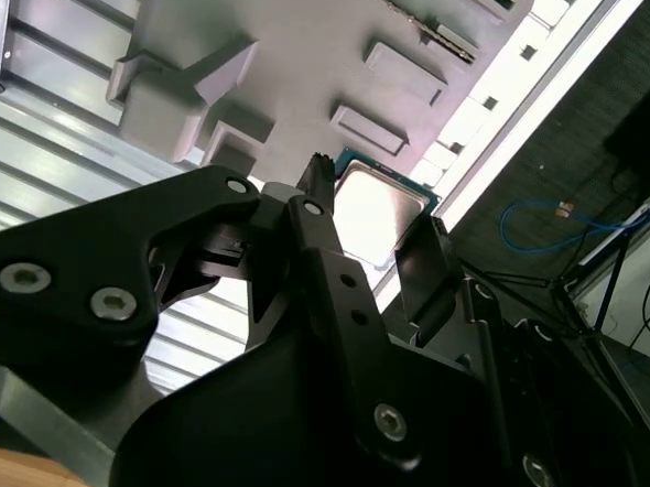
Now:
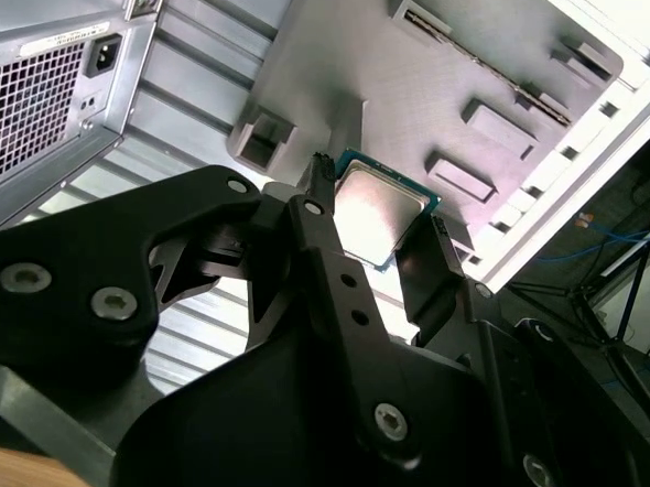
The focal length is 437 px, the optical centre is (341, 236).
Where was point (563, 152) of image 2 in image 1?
[484, 103]
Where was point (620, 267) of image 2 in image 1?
[599, 256]
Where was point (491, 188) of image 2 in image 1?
[403, 140]
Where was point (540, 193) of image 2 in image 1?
[460, 148]
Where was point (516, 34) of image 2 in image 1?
out of view
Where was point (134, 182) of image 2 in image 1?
[25, 138]
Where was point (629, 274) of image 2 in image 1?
[610, 265]
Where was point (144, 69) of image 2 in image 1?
[14, 7]
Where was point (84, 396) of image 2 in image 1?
on the gripper
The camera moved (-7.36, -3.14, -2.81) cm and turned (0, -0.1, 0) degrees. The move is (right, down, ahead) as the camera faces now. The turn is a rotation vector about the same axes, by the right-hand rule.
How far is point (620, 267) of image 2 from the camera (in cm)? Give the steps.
Match in image 1: (599, 256)
Lens distortion: small
Without the rotation = (599, 256) rotated by (0, 0.1, 0) degrees = (600, 256)
Parallax in x = 600 - 620 = -20 px
Pixels from centre = 600 - 341 = 259 px
Depth = (focal length * move right - pixels from centre * move ahead) / parallax = (437 * (-7.36) - 259 * (-2.81)) / (-20) = (-3216.32 - (-727.79)) / (-20) = -2488.53 / (-20) = 124.4 cm
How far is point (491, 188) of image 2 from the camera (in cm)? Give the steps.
Match in image 1: (403, 140)
Lens distortion: small
Without the rotation = (403, 140) rotated by (0, 0.1, 0) degrees = (404, 140)
Parallax in x = 404 - 491 = -87 px
Pixels from centre = 404 - 341 = 63 px
Depth = (focal length * move right - pixels from centre * move ahead) / parallax = (437 * (-7.36) - 63 * (-2.81)) / (-87) = (-3216.32 - (-177.03)) / (-87) = -3039.29 / (-87) = 34.9 cm
